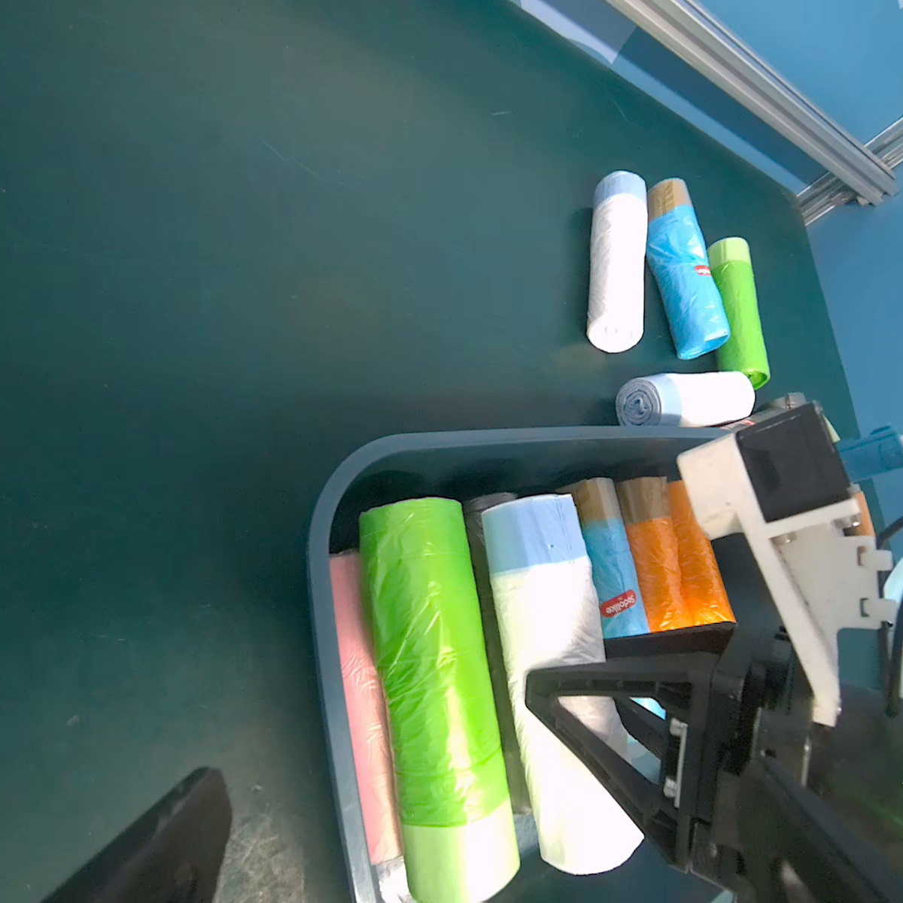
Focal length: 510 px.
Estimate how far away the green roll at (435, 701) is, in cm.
20.4
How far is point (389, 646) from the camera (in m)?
0.20
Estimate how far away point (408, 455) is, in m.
0.23
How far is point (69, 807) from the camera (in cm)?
19.6
